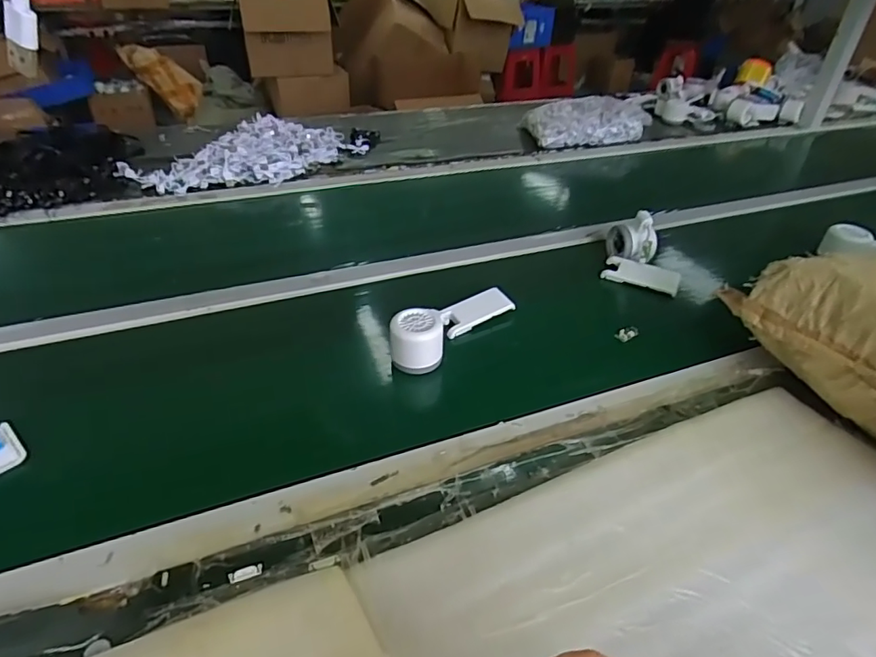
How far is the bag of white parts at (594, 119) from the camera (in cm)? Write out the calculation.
Endpoints: (521, 126), (651, 117)
Physical span ~ 31.5 cm
Span in the image = sqrt((651 - 521)**2 + (126 - 117)**2) = 130 px
Focal length ~ 530 px
Distance from the camera = focal length * physical span / span in the image = 530 * 31.5 / 130 = 128.4 cm
